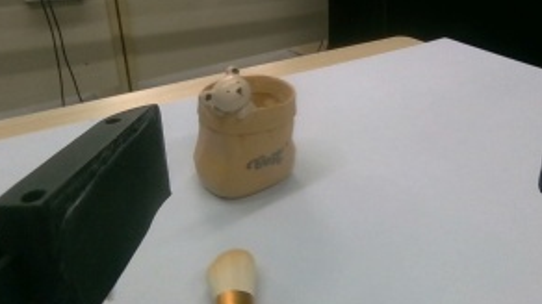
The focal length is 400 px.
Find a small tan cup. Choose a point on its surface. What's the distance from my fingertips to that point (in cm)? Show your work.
Where the fingertips would meet: pixel (348, 119), depth ≈ 11.4 cm
Small tan cup: pixel (244, 152), depth ≈ 30.4 cm
Forward = object depth − fingertip depth = 30.4 − 11.4 = 19.0 cm
Right of the fingertips ≈ -6.2 cm
Down from the fingertips ≈ 3.8 cm
Straight-line distance = √(forward² + right² + down²) = √(19.0² + (-6.2)² + 3.8²) = 20.3 cm
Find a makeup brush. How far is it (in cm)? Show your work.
Location: (232, 267)
Edge pixels: (208, 281), (255, 281)
Apparent span = 255 − 208 = 47 px
Physical span ≈ 2.7 cm
Distance from the camera = focal length × physical span ÷ apparent span = 400 × 2.7 ÷ 47 = 23.0 cm
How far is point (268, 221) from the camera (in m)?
0.300
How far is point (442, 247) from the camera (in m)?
0.284
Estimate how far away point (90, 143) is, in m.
0.072
